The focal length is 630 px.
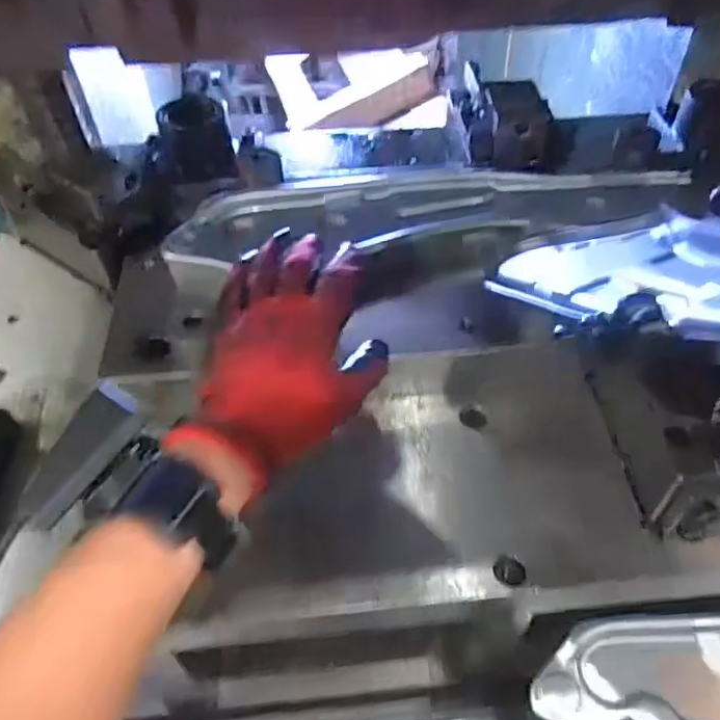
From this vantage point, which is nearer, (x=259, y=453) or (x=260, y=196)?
(x=259, y=453)

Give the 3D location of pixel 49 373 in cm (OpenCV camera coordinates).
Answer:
(-25.0, 1.0, 51.8)

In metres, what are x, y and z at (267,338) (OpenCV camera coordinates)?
(-0.052, -0.013, 0.360)

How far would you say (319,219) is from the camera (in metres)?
0.530

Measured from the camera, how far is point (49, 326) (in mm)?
553

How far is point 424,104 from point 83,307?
2.403 feet

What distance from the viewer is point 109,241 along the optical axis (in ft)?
1.726

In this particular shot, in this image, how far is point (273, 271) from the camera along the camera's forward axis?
0.398m

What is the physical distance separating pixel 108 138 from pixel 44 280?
1.317 ft

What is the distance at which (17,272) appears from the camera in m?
0.593

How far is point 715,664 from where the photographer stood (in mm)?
486

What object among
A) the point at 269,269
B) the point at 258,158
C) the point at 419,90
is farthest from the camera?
the point at 419,90

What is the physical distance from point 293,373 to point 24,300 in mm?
351

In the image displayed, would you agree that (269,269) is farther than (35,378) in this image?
No

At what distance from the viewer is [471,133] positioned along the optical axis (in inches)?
24.47

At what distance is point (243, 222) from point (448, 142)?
291 millimetres

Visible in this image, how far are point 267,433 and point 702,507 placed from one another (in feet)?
0.881

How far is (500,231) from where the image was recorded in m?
0.504

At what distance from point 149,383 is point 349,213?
21.3 cm

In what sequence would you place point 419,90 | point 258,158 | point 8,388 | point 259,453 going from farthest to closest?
point 419,90 > point 258,158 > point 8,388 > point 259,453

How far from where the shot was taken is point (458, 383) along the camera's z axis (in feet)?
1.625

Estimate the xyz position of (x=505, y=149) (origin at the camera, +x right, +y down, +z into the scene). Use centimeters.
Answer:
(13.8, -20.0, 59.8)

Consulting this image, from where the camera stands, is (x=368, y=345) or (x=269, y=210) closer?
(x=368, y=345)
